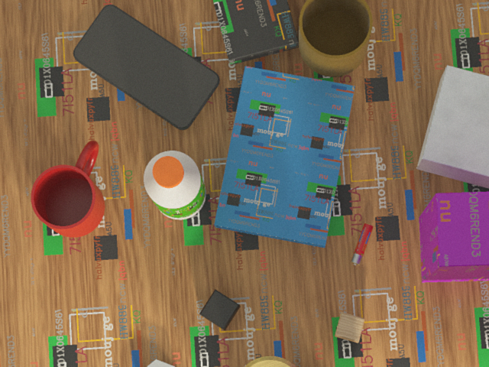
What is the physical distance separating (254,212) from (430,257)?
0.206 m

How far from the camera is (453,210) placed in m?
1.472

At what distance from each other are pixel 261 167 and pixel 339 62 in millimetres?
141

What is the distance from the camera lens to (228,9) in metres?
1.682

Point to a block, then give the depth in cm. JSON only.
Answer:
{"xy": [349, 327], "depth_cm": 163.3}

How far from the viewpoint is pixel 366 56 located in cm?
169.8

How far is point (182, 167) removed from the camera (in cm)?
151.9

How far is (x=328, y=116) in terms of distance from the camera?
5.466 feet

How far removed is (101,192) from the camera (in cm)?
167.9

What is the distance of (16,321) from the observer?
1.669m

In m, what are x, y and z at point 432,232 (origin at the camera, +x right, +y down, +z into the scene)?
(0.183, 0.048, 1.528)

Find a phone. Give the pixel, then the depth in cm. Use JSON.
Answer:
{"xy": [146, 66], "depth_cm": 169.5}

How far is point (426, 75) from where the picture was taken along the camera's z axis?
5.554 ft

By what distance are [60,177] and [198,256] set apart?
0.169m

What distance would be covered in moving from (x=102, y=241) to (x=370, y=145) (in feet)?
1.003

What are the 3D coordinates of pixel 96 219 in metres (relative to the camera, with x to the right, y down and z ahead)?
(-0.156, 0.037, 1.649)
